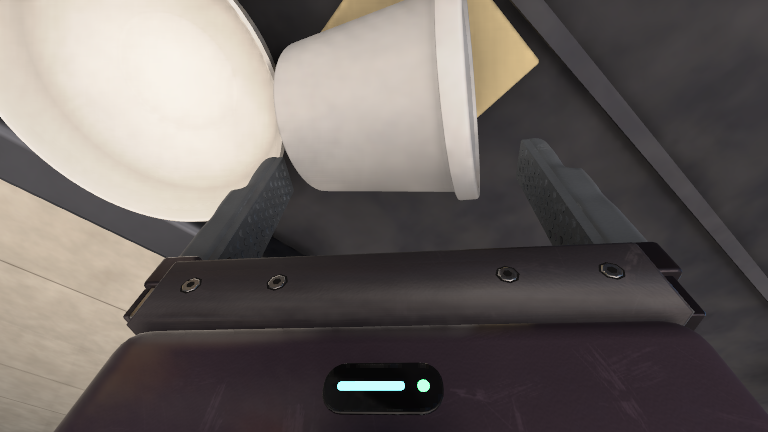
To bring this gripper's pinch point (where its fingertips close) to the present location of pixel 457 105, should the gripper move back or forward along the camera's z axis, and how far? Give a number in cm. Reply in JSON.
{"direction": "back", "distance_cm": 5.3}

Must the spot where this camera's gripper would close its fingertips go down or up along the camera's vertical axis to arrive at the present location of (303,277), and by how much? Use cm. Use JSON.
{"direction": "down", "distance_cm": 3.8}

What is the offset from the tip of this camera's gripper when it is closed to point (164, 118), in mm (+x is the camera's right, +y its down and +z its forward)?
(-148, -38, 51)

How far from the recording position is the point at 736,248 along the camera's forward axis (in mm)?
253

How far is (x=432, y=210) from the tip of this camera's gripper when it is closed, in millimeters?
100

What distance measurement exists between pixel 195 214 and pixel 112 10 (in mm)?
115

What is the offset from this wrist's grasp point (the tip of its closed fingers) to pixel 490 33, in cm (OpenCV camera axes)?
(4.9, -7.3, 1.5)

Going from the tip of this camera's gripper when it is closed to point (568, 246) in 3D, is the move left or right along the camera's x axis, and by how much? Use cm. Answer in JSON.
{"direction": "right", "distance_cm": 3.4}

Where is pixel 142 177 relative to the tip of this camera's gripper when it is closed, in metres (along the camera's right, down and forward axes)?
(-0.163, -0.001, 0.052)

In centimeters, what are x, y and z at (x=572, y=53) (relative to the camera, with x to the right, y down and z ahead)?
(10.1, -8.7, 17.8)

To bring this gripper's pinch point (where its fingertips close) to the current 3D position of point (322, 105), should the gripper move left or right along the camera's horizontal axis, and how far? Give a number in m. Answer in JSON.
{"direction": "left", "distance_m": 0.032}

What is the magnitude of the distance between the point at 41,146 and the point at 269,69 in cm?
14.4

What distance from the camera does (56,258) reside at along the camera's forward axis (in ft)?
4.971

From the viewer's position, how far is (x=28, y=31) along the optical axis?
0.552ft

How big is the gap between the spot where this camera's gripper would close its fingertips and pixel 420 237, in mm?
120

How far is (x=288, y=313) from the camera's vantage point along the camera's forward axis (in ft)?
0.222

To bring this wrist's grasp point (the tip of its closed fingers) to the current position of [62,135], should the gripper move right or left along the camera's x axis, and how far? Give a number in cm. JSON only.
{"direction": "left", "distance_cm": 19.3}

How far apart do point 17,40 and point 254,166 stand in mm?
124

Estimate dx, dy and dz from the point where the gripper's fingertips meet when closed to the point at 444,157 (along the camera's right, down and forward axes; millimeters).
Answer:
(15, 2, -37)

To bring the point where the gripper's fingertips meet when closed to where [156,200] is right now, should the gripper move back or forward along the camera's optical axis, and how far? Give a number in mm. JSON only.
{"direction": "forward", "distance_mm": 49}
